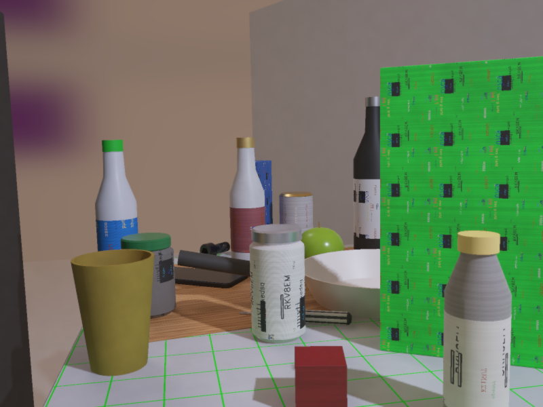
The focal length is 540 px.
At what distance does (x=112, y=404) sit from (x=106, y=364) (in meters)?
0.06

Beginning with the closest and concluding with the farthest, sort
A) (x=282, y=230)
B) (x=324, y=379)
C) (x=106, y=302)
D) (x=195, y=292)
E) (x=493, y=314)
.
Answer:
1. (x=493, y=314)
2. (x=324, y=379)
3. (x=106, y=302)
4. (x=282, y=230)
5. (x=195, y=292)

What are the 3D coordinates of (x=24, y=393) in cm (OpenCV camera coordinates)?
(-47.1, 36.1, 101.9)

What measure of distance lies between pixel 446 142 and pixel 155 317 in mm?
417

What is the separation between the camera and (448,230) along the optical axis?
532mm

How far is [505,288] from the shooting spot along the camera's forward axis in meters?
0.40

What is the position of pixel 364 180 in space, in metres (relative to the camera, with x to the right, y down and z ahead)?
(0.172, -0.042, 0.989)

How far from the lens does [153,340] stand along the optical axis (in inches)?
24.18

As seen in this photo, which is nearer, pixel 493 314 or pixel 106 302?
pixel 493 314

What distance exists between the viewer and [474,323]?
393 millimetres

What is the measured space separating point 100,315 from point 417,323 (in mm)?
317

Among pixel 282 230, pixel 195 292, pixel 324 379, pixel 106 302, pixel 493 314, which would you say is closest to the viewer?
pixel 493 314

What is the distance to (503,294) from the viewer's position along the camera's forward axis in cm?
39.3

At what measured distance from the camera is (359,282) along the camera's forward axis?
0.83 m

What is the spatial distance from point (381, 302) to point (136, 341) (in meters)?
0.25

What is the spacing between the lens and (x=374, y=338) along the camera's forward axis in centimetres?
60.5

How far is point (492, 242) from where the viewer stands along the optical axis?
394mm

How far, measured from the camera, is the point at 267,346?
0.59 meters

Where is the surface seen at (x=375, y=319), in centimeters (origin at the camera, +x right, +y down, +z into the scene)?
(13.0, 14.5, 67.2)

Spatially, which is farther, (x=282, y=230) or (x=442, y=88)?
(x=282, y=230)

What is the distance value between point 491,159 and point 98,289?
1.284ft

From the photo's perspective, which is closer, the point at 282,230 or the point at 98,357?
the point at 98,357

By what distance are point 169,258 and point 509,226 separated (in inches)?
16.02
